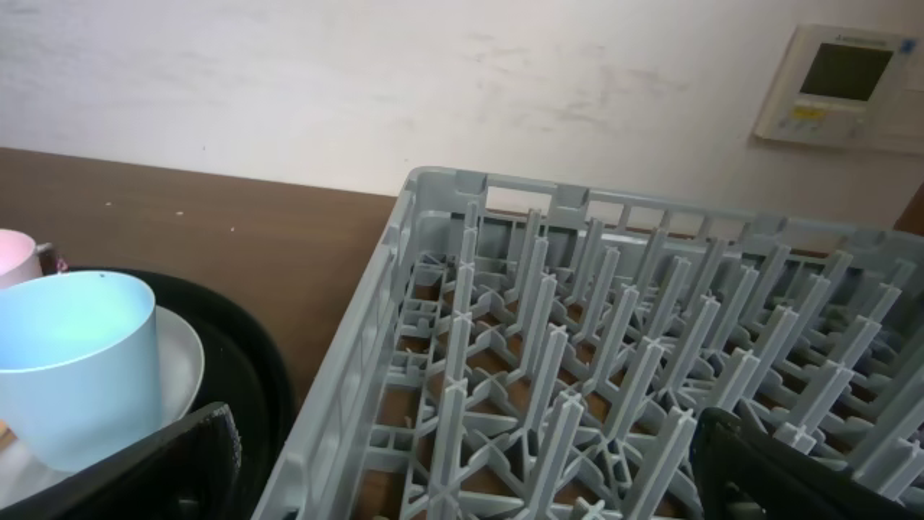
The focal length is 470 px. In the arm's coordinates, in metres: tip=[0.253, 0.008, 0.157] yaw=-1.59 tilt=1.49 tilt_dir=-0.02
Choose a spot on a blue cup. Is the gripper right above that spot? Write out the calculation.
Blue cup: pixel (72, 363)
Going straight down, the gripper lands: below the image
Offset right in the image ≈ -0.163 m
Offset up in the image ≈ 0.088 m
Image right, in the arm's axes = (cos(yaw), sin(yaw)) = (cos(-1.59), sin(-1.59)) = (-0.019, -1.000)
Image up, in the arm's axes = (-sin(yaw), cos(yaw)) = (1.000, -0.019)
Move = offset right × image right + offset up × image up = -0.163 × (-0.019, -1.000) + 0.088 × (1.000, -0.019) = (0.091, 0.161) m
Goal = tip + move = (0.253, 0.008) + (0.091, 0.161) = (0.344, 0.169) m
Length of the move = √(0.091² + 0.161²) = 0.185 m
Lined up (within 0.02 m)? 0.185 ≥ 0.02, so no
